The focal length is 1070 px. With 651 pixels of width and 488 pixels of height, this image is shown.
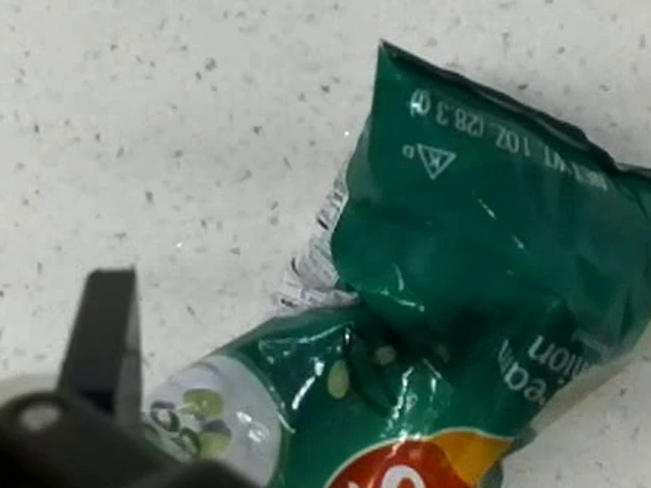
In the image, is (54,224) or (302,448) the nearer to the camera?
(302,448)

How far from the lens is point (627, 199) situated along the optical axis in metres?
0.27

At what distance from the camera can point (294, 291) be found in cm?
30.2

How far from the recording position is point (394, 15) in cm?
27.7

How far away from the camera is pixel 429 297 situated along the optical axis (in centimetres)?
25.5

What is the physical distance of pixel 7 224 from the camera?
0.977ft

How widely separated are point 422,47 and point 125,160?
0.09 m

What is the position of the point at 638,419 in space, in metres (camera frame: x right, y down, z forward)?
(0.090, 0.050, 0.323)

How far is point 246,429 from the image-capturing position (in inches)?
9.69

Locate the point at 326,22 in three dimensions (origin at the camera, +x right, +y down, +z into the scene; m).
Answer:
(0.000, -0.058, 0.278)

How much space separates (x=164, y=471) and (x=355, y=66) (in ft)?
0.64

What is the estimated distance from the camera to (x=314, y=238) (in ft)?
0.97

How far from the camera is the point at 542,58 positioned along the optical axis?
28.3cm

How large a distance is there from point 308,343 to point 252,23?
0.09 m

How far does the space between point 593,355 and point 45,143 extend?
6.02 inches

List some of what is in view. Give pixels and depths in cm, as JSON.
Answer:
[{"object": "packet", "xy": [520, 254], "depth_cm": 25.3}]
